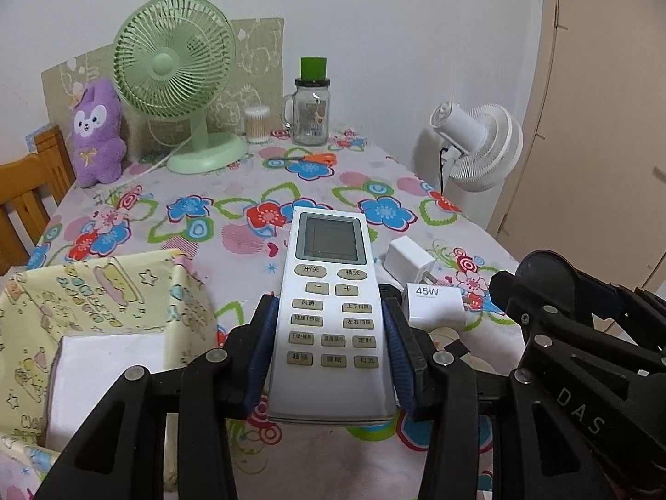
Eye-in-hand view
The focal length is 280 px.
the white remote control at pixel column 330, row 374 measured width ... 0.04m.
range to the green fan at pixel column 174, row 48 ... 0.30m.
